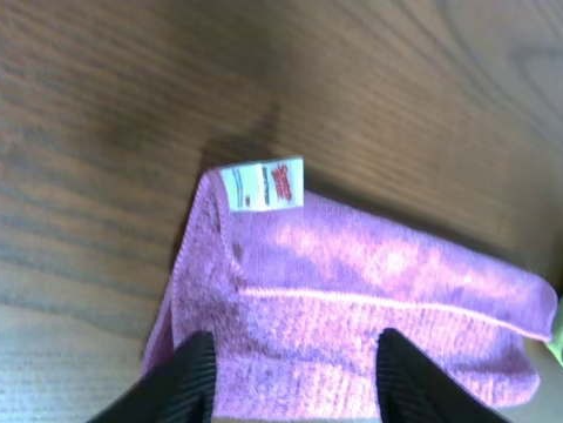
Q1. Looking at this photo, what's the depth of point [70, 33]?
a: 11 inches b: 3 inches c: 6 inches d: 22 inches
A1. c

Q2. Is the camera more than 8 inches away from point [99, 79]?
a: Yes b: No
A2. b

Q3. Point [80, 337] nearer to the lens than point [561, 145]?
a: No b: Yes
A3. b

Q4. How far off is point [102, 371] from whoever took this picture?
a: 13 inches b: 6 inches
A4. b

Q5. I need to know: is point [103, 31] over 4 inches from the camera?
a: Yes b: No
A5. a

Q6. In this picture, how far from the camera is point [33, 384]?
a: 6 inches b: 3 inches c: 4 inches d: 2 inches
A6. a

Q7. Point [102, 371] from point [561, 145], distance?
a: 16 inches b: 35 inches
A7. a

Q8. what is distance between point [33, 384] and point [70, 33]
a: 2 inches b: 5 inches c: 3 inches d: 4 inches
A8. b

